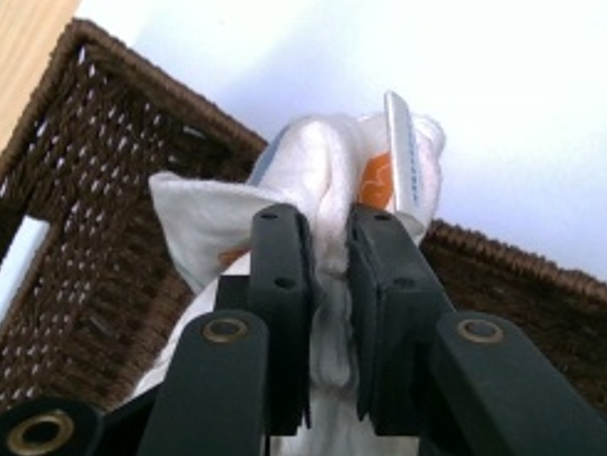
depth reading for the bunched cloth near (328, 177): 13.2 cm
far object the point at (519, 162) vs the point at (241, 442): the point at (519, 162)
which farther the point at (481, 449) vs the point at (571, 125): the point at (571, 125)
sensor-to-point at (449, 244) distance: 18.9 cm
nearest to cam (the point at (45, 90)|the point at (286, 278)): the point at (286, 278)
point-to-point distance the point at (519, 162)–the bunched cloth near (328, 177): 20.1 cm
